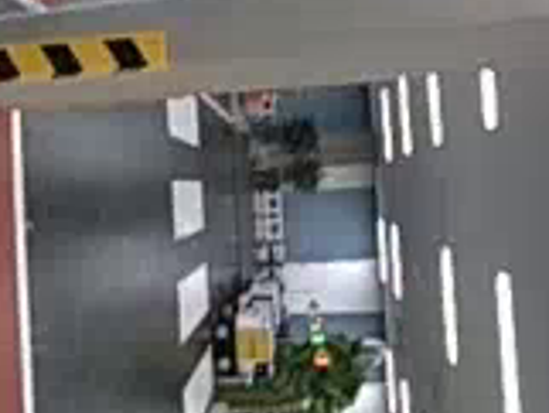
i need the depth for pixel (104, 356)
about 414.9 centimetres
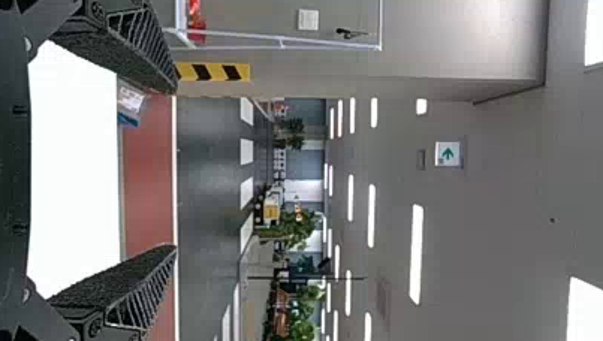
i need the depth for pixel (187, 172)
about 338.9 centimetres
